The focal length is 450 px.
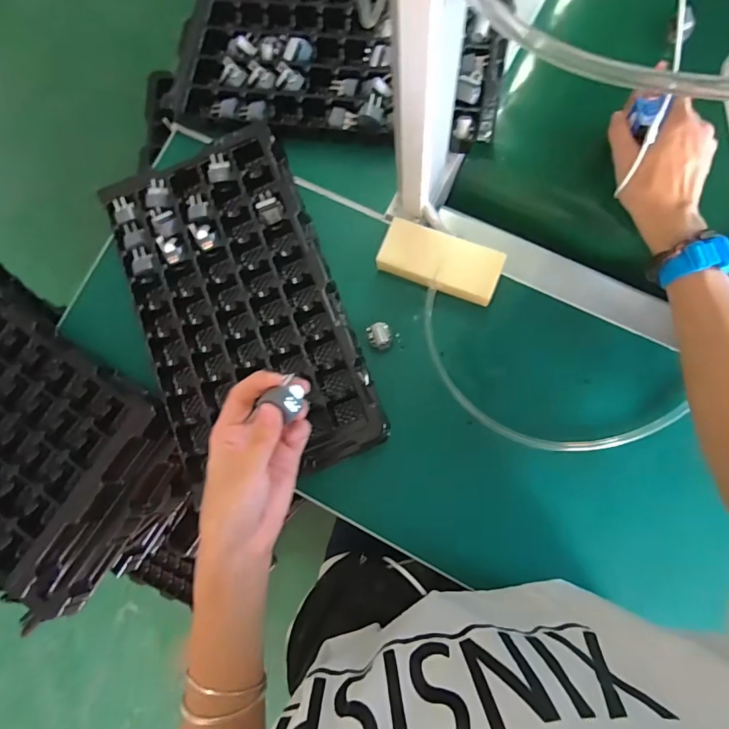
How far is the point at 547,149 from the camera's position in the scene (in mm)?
523

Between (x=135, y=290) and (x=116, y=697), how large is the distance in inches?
50.08

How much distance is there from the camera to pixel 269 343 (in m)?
0.472

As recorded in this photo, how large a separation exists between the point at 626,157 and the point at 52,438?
0.609m

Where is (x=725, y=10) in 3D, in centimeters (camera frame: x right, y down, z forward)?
(41.9, -40.8, 52.7)

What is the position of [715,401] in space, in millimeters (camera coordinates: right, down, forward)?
(286, 31, 360)

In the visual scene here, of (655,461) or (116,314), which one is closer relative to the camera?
(655,461)

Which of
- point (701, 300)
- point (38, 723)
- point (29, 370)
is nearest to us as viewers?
point (701, 300)

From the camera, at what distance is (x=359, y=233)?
1.609 feet

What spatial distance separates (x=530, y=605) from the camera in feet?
1.106

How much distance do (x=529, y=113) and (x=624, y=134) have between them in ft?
0.415

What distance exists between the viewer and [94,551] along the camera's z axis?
0.433 meters

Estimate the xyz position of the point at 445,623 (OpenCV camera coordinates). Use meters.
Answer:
(0.059, 0.188, 0.316)

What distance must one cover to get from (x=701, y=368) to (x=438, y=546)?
0.914 feet

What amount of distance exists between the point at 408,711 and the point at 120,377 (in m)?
0.399

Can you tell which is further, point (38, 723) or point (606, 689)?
point (38, 723)

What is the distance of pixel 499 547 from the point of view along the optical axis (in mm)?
417

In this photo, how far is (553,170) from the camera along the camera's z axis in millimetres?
529

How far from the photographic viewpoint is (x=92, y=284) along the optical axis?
528 mm

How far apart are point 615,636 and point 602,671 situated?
0.148 ft

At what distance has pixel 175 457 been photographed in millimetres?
442

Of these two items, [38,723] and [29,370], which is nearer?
[29,370]

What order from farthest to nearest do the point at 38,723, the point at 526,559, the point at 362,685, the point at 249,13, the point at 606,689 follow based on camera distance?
the point at 38,723
the point at 249,13
the point at 526,559
the point at 362,685
the point at 606,689
